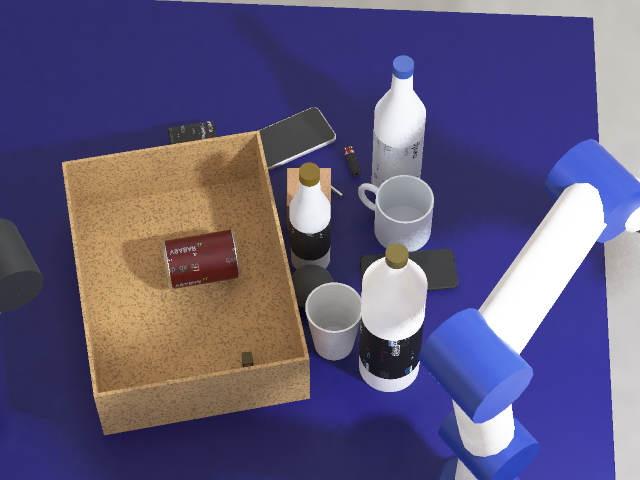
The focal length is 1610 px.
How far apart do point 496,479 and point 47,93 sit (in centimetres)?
103.7

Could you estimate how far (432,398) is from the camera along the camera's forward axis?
2.324 metres

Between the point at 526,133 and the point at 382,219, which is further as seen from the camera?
the point at 526,133

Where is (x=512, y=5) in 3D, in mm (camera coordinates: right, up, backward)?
(441, 538, -3681)

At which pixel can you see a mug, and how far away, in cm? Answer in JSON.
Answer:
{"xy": [401, 211], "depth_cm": 249.3}

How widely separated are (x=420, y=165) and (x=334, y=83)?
0.260m

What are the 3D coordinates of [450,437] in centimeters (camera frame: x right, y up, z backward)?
(16.8, -25.4, -206.8)

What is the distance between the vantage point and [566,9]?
3.674 metres

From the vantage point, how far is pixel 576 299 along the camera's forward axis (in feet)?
7.914

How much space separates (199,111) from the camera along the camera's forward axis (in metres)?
2.603

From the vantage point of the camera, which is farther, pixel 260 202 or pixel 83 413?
pixel 260 202

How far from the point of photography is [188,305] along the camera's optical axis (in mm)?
2405

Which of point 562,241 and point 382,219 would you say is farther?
point 382,219

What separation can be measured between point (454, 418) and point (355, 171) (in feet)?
1.915

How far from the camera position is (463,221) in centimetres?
248.8

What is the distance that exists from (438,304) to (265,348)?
269mm

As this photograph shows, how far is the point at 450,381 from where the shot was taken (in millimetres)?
1815

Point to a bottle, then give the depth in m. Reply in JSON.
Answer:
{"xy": [310, 220], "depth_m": 2.315}

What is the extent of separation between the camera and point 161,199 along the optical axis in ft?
8.226
